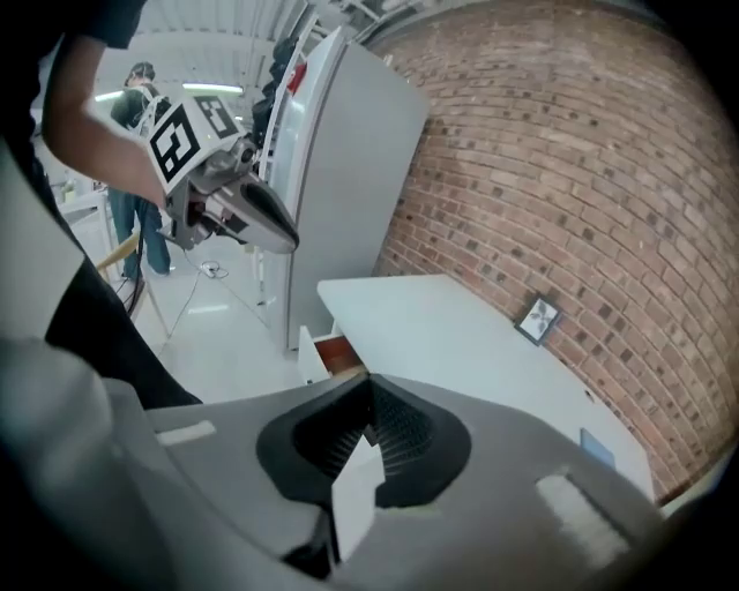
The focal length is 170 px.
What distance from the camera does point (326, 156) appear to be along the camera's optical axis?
1.667ft

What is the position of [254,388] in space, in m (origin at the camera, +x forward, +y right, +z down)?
(0.705, -0.577, 0.499)

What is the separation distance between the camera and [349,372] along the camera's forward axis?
0.482 metres

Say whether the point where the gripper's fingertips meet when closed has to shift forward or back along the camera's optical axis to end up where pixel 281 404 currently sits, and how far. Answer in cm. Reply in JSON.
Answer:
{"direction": "back", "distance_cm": 4.4}

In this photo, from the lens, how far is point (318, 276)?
794mm

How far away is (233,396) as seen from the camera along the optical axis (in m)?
0.628

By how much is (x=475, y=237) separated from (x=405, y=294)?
41.9 cm

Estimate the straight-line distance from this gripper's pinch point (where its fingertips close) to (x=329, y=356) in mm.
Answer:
429

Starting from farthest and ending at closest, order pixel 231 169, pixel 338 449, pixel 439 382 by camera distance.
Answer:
pixel 439 382, pixel 231 169, pixel 338 449

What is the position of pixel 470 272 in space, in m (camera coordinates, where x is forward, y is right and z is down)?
(0.651, 0.410, -0.064)

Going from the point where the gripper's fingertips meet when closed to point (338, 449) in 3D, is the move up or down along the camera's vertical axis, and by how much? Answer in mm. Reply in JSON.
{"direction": "down", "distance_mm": 36}

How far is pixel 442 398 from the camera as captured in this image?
0.233 feet

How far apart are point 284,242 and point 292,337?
880mm

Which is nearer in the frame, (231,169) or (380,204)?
(231,169)

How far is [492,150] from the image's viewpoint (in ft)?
1.598

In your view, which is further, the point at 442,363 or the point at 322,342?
the point at 322,342

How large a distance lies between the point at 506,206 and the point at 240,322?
5.010ft

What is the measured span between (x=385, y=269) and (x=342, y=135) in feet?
2.335

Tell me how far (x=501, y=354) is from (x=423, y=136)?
1.007 meters

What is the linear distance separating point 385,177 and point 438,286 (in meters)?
0.532

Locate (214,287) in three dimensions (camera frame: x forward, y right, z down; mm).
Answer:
(1115, -1245, -6)

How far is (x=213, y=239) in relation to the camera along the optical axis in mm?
1631

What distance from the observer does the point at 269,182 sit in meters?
0.791

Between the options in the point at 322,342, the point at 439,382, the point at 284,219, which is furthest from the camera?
the point at 322,342

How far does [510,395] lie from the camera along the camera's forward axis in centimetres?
24.5

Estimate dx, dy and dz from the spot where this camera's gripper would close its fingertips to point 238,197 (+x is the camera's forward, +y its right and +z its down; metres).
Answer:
(0.025, -0.118, -0.140)

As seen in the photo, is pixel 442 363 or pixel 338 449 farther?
pixel 442 363
